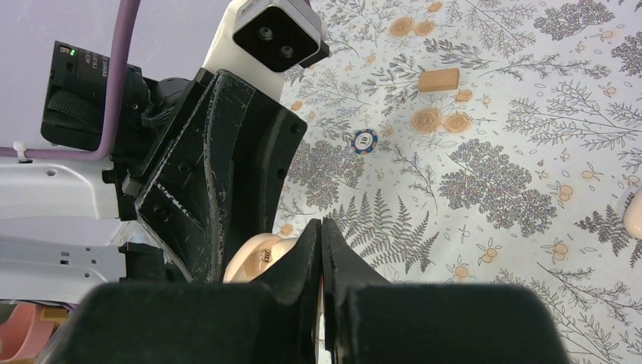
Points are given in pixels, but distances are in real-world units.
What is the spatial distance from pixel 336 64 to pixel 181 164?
1.424 ft

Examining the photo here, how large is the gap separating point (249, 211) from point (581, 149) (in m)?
0.34

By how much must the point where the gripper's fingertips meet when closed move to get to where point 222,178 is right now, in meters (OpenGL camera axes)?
(-0.053, 0.022, -0.026)

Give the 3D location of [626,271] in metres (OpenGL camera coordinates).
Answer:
(0.266, -0.075, -0.285)

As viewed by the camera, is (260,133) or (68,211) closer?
(260,133)

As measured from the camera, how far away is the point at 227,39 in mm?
196

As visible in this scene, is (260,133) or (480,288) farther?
(260,133)

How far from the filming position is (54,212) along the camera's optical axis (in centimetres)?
27.0

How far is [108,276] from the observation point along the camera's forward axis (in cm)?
38.8

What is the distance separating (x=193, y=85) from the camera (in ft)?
0.63

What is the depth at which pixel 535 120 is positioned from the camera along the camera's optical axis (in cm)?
36.6

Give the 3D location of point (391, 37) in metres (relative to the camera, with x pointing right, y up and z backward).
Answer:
(0.107, 0.236, -0.519)

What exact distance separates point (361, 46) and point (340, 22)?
0.09 metres

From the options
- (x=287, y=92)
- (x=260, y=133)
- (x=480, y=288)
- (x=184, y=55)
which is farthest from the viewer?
(x=184, y=55)

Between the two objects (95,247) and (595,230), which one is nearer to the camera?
(595,230)

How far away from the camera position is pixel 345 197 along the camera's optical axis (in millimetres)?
457

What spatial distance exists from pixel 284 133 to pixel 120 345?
189mm

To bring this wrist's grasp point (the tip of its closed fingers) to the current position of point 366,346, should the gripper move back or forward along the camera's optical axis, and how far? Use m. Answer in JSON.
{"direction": "back", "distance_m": 0.118}

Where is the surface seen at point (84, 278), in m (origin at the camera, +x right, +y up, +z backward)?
(-0.273, -0.106, -0.368)

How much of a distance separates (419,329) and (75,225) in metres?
0.82

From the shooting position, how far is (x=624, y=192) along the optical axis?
30.4 centimetres

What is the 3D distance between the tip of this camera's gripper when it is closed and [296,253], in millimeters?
49

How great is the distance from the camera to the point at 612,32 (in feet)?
1.18

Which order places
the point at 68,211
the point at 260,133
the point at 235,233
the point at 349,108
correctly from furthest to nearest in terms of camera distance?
1. the point at 349,108
2. the point at 68,211
3. the point at 260,133
4. the point at 235,233

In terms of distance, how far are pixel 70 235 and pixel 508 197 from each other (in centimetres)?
79.2

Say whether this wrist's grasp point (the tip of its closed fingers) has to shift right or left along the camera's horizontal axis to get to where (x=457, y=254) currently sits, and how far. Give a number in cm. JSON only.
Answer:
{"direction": "right", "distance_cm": 14.8}

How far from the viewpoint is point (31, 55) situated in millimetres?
503
